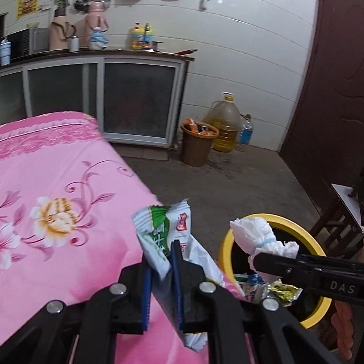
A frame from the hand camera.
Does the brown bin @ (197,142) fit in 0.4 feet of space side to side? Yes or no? no
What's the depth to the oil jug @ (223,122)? approx. 5.1 feet
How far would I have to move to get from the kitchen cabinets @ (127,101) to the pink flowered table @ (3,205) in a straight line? approx. 3.6 feet
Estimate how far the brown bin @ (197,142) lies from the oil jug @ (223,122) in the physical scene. approx. 1.5 feet
